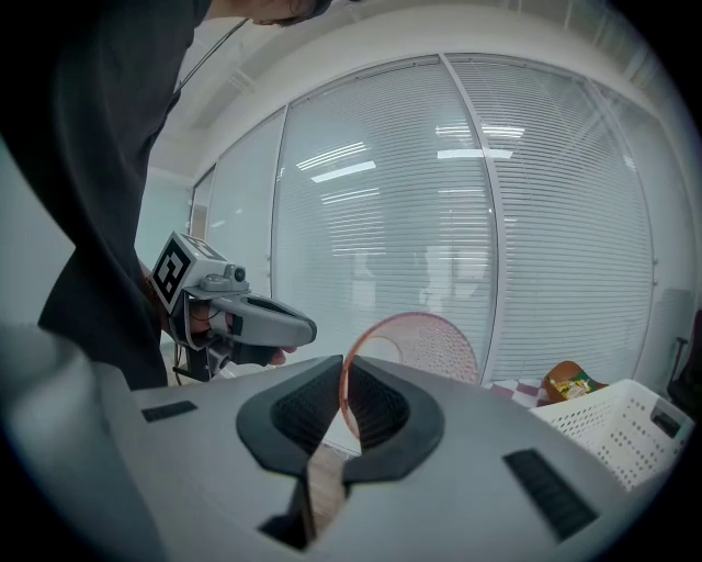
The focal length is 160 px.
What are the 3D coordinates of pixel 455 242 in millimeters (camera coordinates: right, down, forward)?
(390, -128, 547)

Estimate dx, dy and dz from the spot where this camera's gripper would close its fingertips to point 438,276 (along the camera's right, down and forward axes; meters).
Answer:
(0.339, -0.055, 0.475)

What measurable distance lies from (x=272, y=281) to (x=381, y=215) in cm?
70.4

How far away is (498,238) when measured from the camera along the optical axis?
45.9cm

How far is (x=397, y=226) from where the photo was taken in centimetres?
63.5

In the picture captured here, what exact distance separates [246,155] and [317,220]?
3.467ft

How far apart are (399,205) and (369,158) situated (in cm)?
28.3

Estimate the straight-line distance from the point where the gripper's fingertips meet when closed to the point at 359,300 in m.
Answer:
0.62

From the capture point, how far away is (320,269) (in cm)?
79.2

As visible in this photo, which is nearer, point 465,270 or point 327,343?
point 465,270

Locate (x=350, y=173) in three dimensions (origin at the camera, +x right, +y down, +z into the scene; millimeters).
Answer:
(1, -483, 706)

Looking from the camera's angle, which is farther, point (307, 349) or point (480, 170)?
point (307, 349)

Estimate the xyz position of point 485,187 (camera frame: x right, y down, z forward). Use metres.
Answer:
(0.509, -0.338, 0.476)

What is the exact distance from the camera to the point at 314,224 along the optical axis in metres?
0.80

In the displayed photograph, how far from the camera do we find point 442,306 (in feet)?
1.90

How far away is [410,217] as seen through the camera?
611mm

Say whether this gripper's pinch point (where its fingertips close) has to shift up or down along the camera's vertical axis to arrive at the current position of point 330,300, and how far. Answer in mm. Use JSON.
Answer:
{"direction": "down", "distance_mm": 59}

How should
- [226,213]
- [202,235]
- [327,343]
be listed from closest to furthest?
[327,343] → [226,213] → [202,235]

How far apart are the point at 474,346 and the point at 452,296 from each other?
0.726 ft

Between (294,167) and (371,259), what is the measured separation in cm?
72.5

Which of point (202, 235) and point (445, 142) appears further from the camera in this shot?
point (202, 235)

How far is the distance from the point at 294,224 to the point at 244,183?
2.332 feet

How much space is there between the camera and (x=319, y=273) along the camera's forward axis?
79.5 centimetres

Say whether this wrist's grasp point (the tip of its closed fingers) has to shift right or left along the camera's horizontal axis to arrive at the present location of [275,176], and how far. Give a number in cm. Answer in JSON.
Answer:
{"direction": "left", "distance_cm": 46.3}

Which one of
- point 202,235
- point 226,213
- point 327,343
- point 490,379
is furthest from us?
point 202,235

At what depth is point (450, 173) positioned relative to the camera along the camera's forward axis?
530mm

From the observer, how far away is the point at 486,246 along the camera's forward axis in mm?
497
